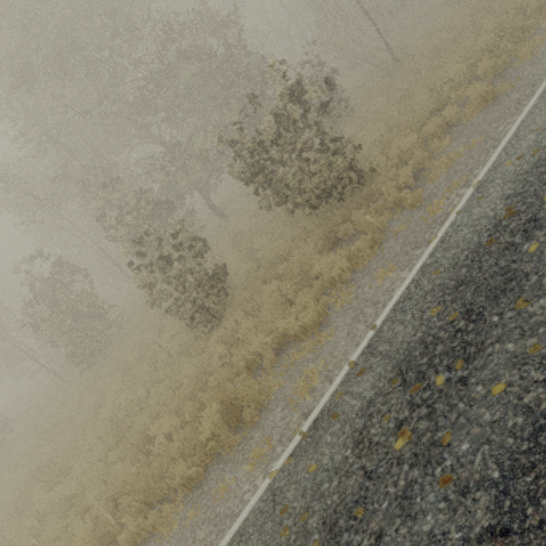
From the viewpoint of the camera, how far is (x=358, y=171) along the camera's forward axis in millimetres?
12429

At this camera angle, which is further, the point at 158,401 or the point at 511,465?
the point at 158,401

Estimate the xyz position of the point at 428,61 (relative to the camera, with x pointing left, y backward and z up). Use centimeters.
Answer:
(-507, -1752, 684)

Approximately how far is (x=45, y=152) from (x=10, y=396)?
26.8 m

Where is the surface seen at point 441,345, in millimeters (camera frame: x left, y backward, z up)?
(-1960, -5983, -874)

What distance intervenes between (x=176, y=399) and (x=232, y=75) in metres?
15.7

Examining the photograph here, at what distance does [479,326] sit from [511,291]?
54cm

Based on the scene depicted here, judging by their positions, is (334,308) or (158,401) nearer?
(334,308)

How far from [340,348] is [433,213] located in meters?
3.07

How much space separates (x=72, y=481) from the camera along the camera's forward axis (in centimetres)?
1161

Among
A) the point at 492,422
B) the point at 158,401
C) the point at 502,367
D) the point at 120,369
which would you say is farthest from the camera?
the point at 120,369

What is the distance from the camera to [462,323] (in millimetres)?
6022

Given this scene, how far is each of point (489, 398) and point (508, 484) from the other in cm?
98

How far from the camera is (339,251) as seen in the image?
33.3 feet

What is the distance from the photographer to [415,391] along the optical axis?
568 centimetres

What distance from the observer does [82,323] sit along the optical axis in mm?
20934

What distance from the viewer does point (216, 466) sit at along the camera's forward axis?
808 centimetres

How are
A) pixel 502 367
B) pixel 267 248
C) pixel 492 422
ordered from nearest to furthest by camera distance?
pixel 492 422, pixel 502 367, pixel 267 248

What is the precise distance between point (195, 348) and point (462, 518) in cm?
906

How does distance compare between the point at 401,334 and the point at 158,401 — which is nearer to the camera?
the point at 401,334

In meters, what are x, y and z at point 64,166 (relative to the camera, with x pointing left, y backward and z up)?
(9.00, -22.15, 4.47)

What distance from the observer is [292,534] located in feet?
17.5

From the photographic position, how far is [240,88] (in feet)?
68.3
